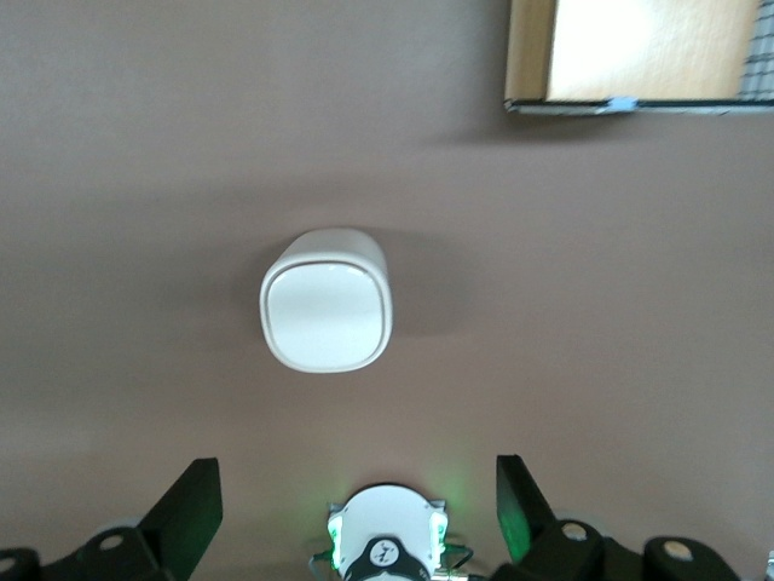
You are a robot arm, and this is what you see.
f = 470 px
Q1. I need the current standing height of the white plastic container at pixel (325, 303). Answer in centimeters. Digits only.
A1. 13.9

